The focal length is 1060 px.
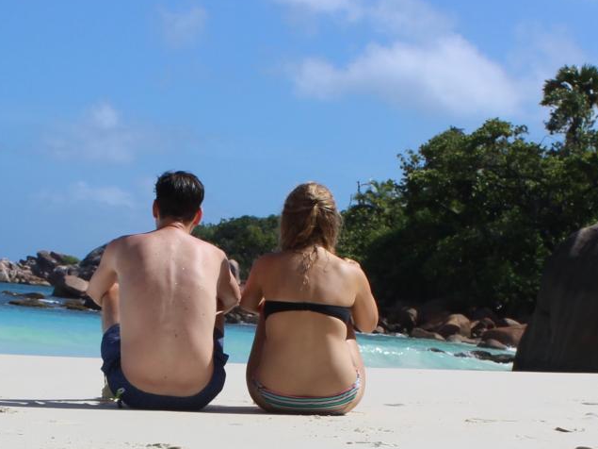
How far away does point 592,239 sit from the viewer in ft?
62.7

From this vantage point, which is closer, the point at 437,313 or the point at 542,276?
the point at 542,276

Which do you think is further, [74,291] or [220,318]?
[74,291]

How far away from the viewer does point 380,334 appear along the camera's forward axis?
1352 inches

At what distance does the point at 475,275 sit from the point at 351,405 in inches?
1213

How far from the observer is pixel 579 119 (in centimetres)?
3783

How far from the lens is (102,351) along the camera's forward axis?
553 centimetres

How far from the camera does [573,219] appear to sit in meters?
34.6

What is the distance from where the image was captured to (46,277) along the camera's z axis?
7706 centimetres

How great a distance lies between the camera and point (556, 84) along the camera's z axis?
3911 centimetres

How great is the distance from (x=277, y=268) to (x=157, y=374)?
81 cm

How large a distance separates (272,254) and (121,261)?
2.53ft

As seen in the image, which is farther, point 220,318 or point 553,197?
point 553,197

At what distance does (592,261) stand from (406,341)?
40.0ft

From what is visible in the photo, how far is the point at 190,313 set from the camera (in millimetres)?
5365

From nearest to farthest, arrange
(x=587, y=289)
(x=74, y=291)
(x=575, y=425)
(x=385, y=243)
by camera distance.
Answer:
(x=575, y=425) → (x=587, y=289) → (x=385, y=243) → (x=74, y=291)

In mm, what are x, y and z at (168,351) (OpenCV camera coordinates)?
(-662, 641, 5371)

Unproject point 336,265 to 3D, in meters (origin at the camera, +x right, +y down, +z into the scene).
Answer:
(0.19, 0.21, 5.50)

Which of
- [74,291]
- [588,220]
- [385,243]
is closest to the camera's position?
[588,220]

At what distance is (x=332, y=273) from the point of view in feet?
18.0

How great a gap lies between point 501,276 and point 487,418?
29078 mm

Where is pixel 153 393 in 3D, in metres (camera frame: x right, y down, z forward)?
(-0.74, 0.86, 5.43)

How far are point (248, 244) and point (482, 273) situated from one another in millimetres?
27784
